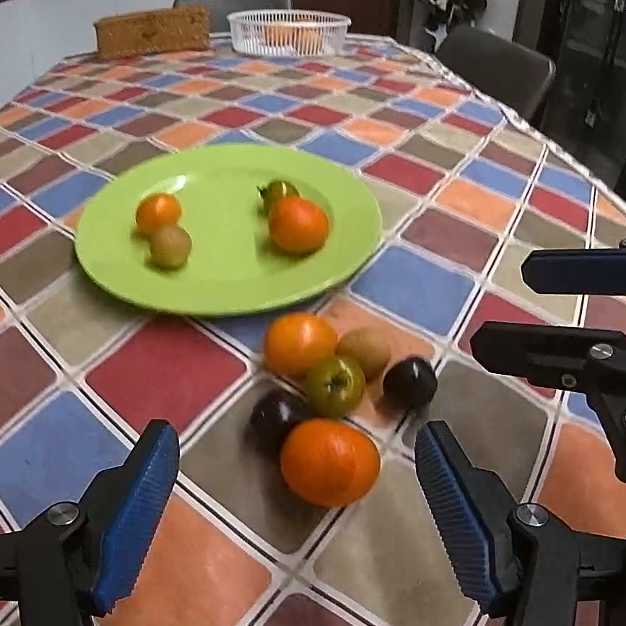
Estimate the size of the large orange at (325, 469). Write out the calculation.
True size ≈ 3.4 cm
Opposite edges: (309, 502), (348, 424)
Size in pixels = √((348 - 309)² + (502 - 424)²) = 87 px
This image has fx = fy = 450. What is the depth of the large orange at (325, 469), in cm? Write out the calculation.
Distance = focal length · true size / size in pixels = 450 · 3.4 / 87 = 17.6 cm
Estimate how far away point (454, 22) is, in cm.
170.0
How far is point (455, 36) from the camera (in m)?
0.790
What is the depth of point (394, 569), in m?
0.159
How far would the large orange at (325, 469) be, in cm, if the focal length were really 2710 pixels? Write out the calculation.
Distance = focal length · true size / size in pixels = 2710 · 3.4 / 87 = 105.9 cm
